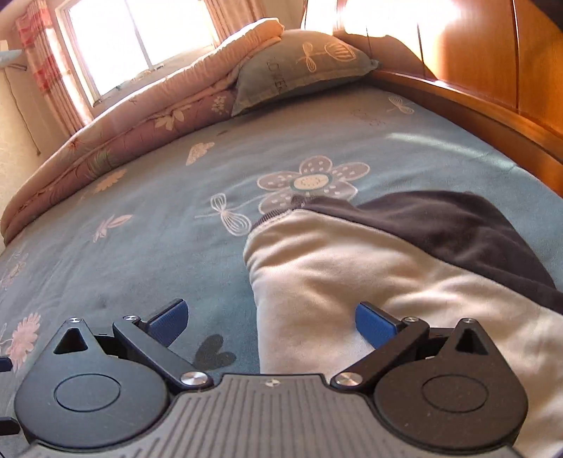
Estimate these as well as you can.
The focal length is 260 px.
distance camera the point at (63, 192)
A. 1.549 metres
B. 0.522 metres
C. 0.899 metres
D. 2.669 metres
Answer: C.
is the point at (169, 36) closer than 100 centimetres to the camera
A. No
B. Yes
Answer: A.
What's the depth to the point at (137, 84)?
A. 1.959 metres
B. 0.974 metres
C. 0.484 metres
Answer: A.
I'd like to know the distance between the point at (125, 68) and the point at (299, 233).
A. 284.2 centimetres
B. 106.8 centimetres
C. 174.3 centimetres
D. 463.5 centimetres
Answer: A.
